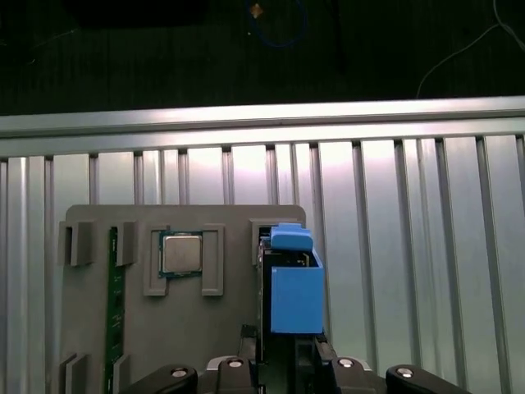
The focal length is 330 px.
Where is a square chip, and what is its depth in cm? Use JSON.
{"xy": [181, 248], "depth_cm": 27.2}
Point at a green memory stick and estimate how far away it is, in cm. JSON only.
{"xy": [113, 353], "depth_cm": 25.6}
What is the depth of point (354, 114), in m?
0.30
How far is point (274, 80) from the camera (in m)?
1.15
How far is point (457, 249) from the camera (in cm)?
29.7
